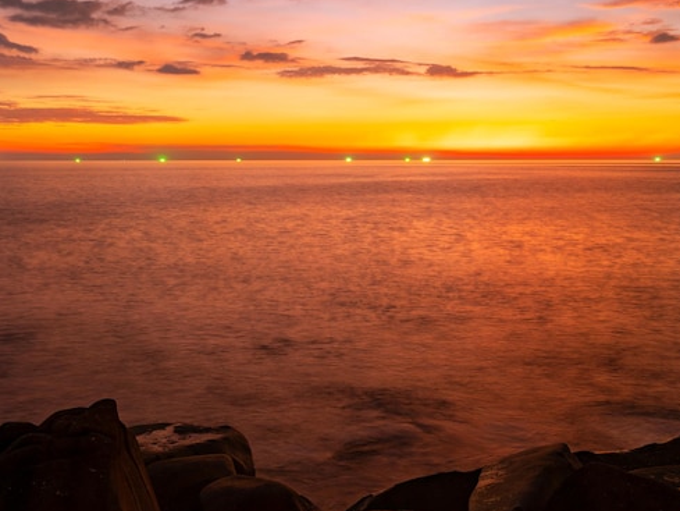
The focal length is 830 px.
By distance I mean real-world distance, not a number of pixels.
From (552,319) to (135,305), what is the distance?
892cm

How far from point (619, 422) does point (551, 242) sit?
25.2m

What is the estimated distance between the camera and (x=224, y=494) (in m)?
5.18

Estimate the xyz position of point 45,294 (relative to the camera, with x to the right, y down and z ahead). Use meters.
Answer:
(-7.00, 0.93, 19.75)

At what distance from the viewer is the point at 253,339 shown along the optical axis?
14566mm

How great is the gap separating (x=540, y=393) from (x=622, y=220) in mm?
38700

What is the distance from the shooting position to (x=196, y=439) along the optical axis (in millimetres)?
6841

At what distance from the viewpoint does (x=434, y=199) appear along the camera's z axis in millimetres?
75212

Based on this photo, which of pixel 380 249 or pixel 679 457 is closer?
pixel 679 457

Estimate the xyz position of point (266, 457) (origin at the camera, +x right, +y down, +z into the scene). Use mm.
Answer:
(-760, 2080, 8510)

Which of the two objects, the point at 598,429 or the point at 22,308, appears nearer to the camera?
the point at 598,429

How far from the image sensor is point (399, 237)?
36745 mm

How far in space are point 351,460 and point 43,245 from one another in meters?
26.8

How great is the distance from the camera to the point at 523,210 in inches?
2282

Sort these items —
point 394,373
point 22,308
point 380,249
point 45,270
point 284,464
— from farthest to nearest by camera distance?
point 380,249
point 45,270
point 22,308
point 394,373
point 284,464

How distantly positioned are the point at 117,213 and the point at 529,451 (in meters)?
48.2

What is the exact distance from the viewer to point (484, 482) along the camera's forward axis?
6.03 metres

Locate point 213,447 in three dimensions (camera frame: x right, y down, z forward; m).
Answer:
(-1.03, 1.56, 6.72)

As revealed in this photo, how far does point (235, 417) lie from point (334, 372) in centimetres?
252

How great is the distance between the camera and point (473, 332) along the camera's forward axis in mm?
15341

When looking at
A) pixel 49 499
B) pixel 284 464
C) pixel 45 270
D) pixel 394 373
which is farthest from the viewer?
pixel 45 270

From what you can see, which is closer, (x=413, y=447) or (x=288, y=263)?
(x=413, y=447)

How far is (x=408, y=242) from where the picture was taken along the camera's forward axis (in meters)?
34.1
